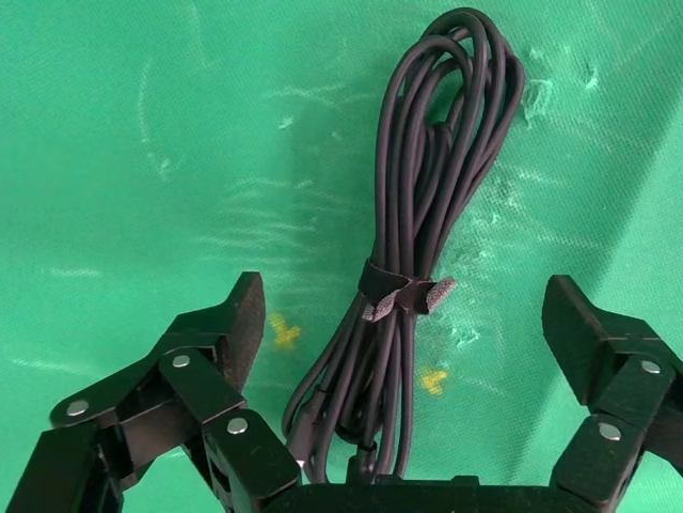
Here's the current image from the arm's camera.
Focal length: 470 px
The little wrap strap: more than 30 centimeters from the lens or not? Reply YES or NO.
NO

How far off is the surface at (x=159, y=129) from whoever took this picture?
18.6 centimeters

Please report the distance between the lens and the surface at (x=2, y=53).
18.2 centimeters

